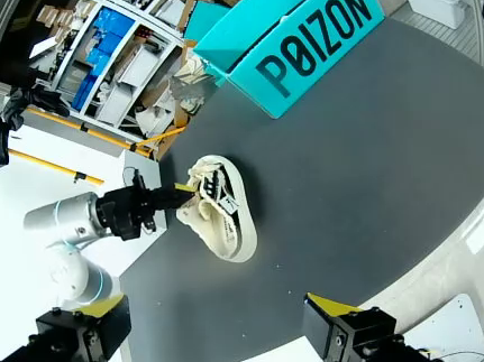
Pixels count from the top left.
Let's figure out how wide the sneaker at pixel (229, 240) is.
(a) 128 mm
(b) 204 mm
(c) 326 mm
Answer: a
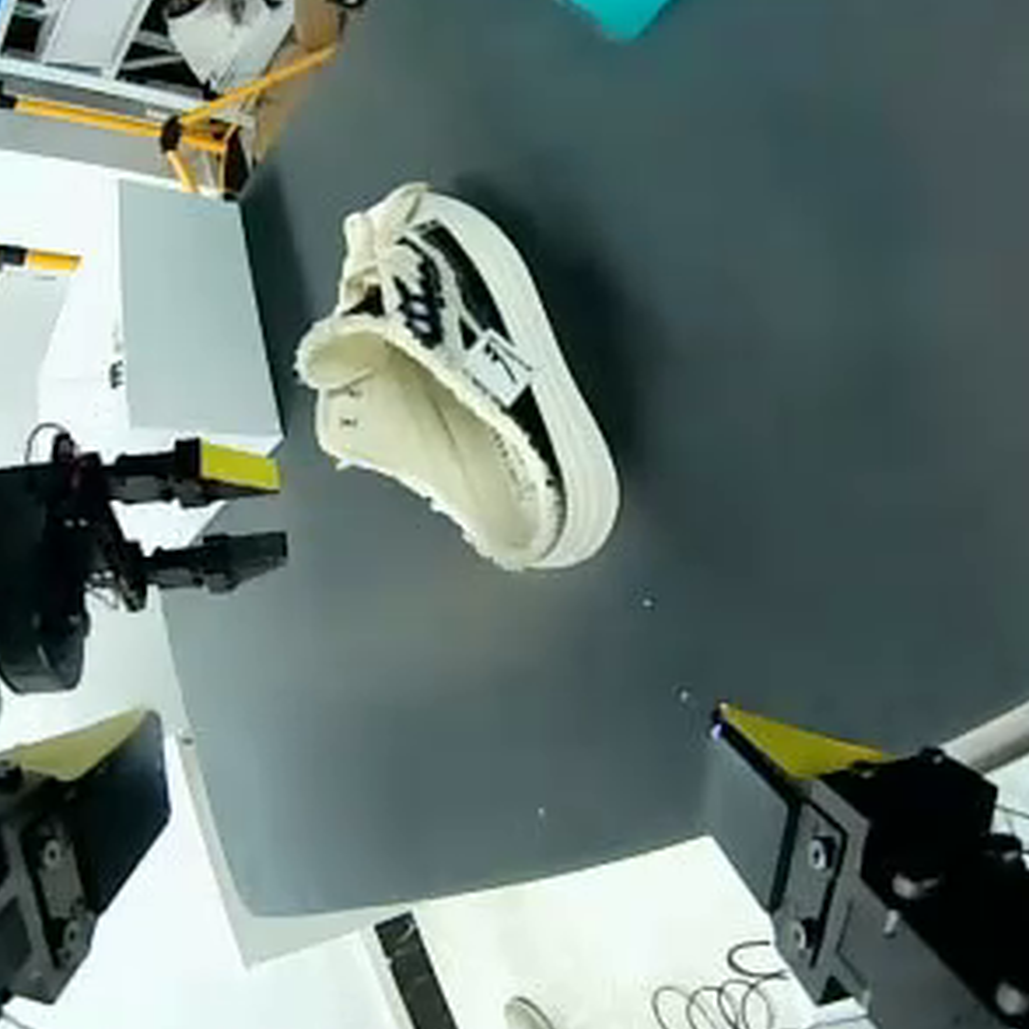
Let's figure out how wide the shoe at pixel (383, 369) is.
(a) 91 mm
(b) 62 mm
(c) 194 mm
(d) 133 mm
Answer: d
